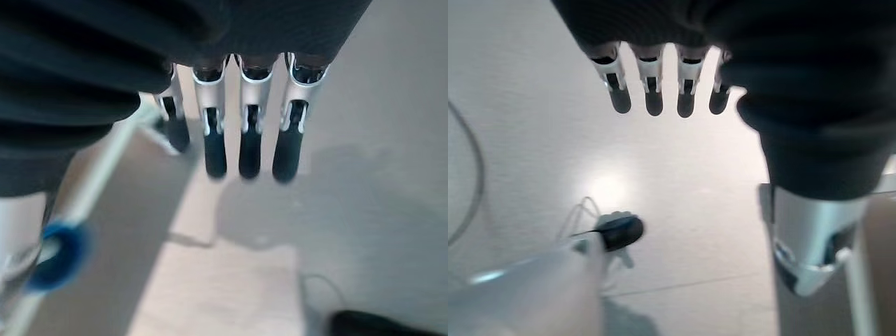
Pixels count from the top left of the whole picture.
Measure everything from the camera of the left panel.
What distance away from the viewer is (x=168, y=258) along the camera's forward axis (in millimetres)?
601

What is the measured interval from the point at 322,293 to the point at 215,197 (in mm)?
313

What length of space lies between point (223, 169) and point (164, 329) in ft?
1.743

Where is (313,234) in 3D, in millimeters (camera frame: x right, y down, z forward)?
(190, 141, 533)

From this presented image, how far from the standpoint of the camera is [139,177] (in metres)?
0.752

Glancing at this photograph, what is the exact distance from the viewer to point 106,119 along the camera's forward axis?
88 millimetres

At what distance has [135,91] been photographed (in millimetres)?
80

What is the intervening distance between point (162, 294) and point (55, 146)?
0.554 m

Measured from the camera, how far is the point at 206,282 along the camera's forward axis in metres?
0.552

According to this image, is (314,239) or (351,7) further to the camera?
(314,239)

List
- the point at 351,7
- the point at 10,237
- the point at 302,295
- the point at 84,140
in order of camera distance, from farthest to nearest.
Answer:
the point at 302,295, the point at 10,237, the point at 84,140, the point at 351,7

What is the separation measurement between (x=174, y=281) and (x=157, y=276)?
0.150 feet

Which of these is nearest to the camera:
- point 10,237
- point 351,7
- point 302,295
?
point 351,7

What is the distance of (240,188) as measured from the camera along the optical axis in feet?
2.079

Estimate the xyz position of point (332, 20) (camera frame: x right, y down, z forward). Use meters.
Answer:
(0.032, -0.043, 0.076)

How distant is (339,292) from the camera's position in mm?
472

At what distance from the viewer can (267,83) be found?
0.424 feet

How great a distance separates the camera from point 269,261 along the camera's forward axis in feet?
1.756

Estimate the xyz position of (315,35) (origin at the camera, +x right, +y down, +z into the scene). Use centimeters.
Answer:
(2.9, -4.1, 8.2)

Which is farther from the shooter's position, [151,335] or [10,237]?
[151,335]

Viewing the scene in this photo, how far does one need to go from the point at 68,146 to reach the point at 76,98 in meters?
0.026

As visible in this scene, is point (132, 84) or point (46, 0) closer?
point (46, 0)

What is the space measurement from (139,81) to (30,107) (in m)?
0.034
